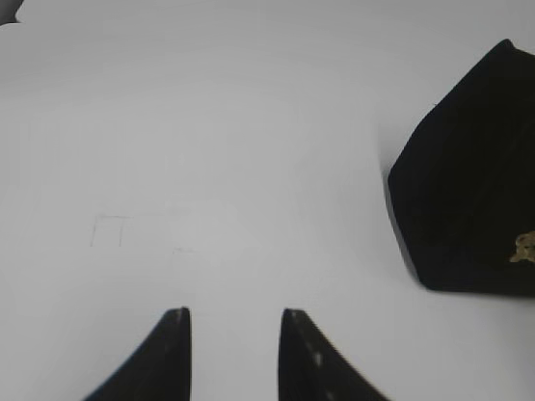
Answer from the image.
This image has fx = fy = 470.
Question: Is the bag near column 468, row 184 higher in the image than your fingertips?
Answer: Yes.

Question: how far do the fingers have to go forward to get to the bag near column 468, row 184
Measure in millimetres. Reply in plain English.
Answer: The approach depth from the fingertips to the bag near column 468, row 184 is about 268 mm.

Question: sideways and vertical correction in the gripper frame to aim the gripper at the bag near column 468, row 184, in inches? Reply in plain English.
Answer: The sideways and vertical offset from the gripper's axis to the bag near column 468, row 184 is 7.4 in right and 1.4 in down.

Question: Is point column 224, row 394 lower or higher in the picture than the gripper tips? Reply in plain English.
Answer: In the picture, point column 224, row 394 appears lower than the gripper tips.

